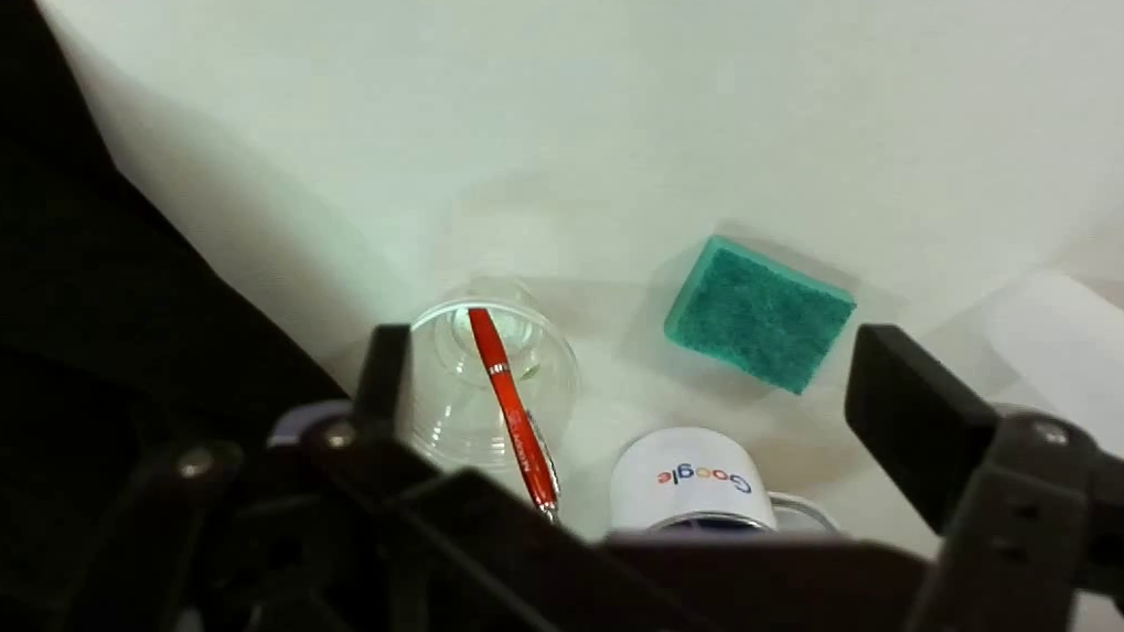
[INFO] the green sponge near [757, 314] span across (inches): 3.2
[INFO] Distance (the white mug near [683, 474], the green sponge near [757, 314]) (inches): 3.7
[INFO] the white mug near [683, 474] depth from viewpoint (inches): 16.9
